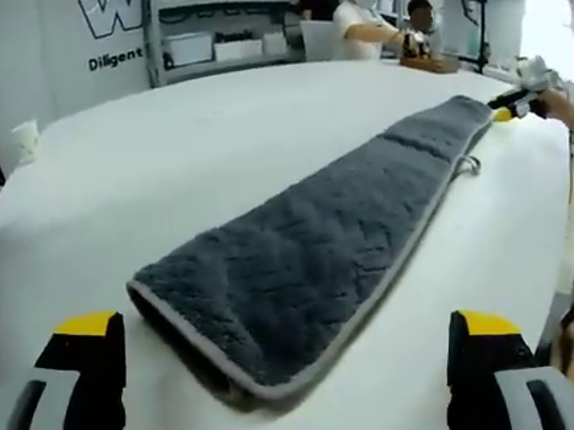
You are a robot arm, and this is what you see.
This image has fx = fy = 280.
Tell me whether the surface at (432, 333) is closer to the camera than the surface at (215, 94). (Y/N)
Y.
I want to know how far the surface at (447, 277) is from the surface at (215, 94). Answer in inches. Leave out the unit.
27.5
What's the distance to the surface at (230, 16) from the camera position in inches? Leave out the unit.
90.4
need distance the surface at (230, 16) to the surface at (416, 104)
Answer in inches. Leave out the unit.
103.3
Tell me how far it is between the surface at (432, 333) and the surface at (128, 19). Answer in inches. Leave out the unit.
112.5
